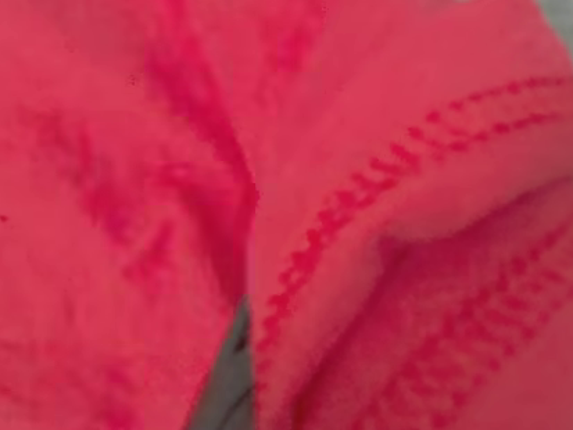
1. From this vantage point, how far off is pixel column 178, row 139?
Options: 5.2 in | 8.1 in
5.2 in
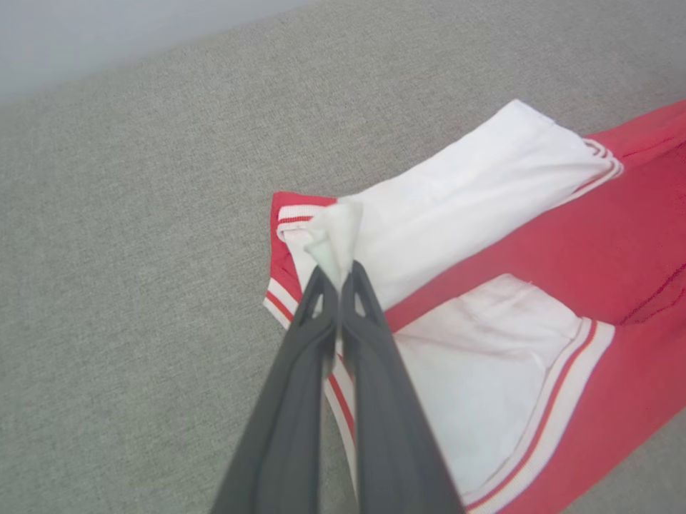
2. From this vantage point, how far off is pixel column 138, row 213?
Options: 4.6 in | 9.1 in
9.1 in
